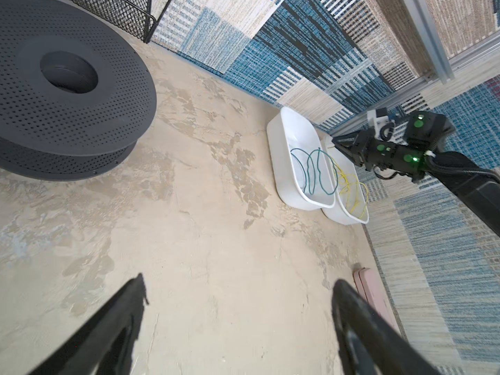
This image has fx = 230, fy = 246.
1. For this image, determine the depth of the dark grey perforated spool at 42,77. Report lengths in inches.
Maybe 9.8 inches.
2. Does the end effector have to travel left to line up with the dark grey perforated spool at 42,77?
yes
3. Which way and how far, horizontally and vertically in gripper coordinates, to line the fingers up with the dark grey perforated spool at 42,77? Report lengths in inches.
Move 8.1 inches left and 1.9 inches up.
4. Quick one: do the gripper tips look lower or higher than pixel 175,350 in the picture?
In the picture, the gripper tips appear higher than pixel 175,350.
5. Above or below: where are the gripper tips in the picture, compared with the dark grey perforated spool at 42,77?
In the picture, the gripper tips are below the dark grey perforated spool at 42,77.
